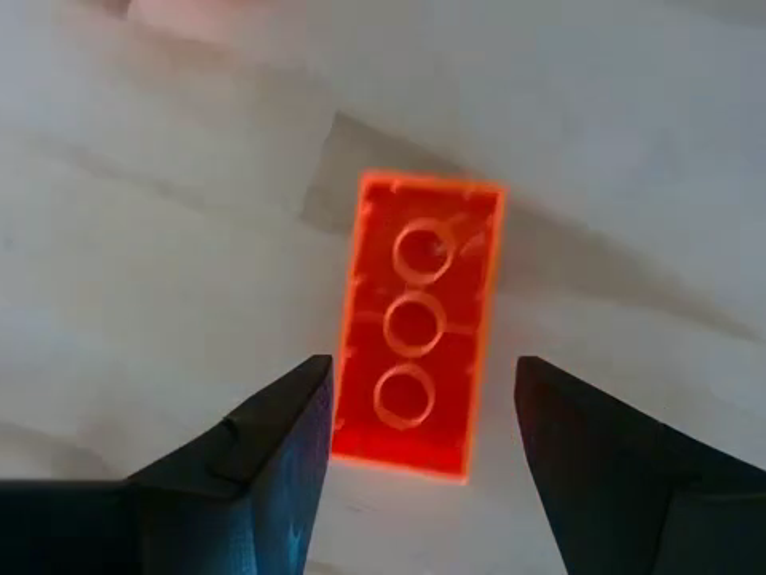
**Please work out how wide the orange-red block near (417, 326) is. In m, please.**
Approx. 0.033 meters

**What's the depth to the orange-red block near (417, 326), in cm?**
Approx. 11.6 centimeters

